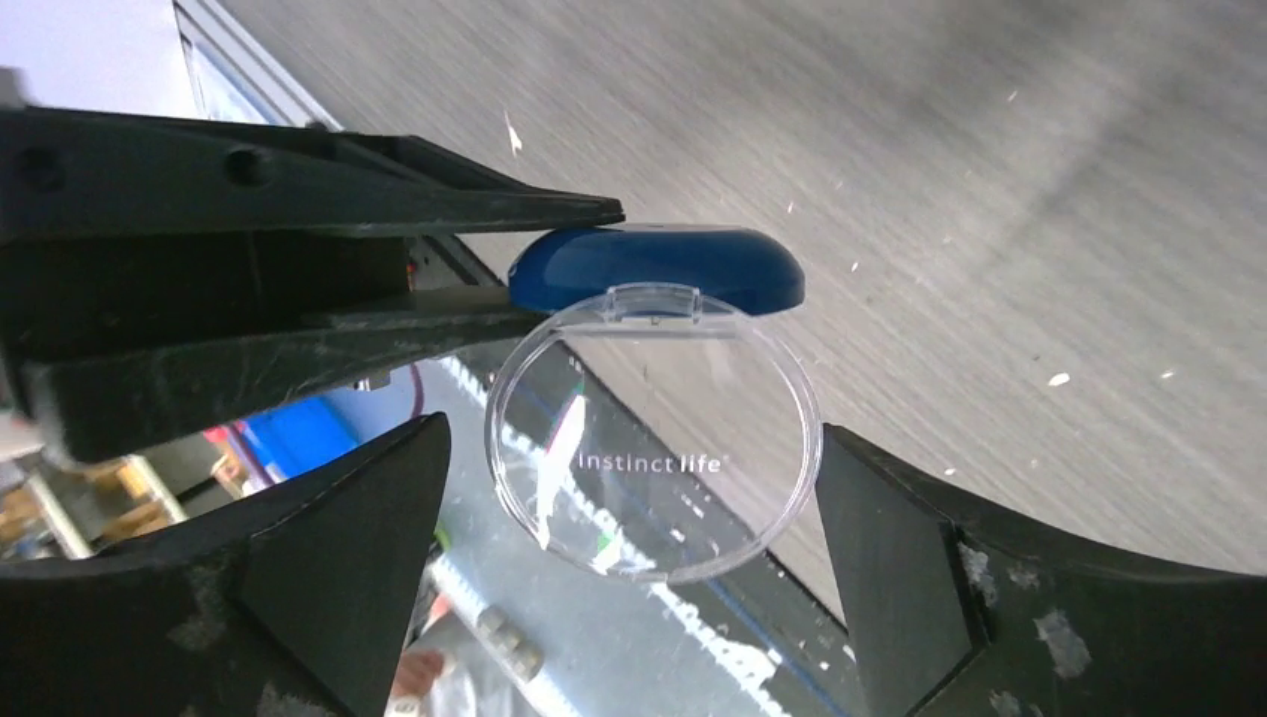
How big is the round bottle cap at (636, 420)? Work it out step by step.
Real size ≈ 6.6 cm
Endpoints: (541, 325), (764, 548)
Apparent size = √((764 - 541)² + (548 - 325)²) = 315 px
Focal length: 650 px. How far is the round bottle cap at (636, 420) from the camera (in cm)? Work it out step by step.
Depth = focal length × real size / apparent size = 650 × 6.6 / 315 = 13.6 cm
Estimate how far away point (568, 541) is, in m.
0.139
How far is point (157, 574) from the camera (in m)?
0.063
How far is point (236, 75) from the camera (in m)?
0.540
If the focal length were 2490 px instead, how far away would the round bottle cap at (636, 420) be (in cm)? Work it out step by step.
Depth = focal length × real size / apparent size = 2490 × 6.6 / 315 = 52.2 cm
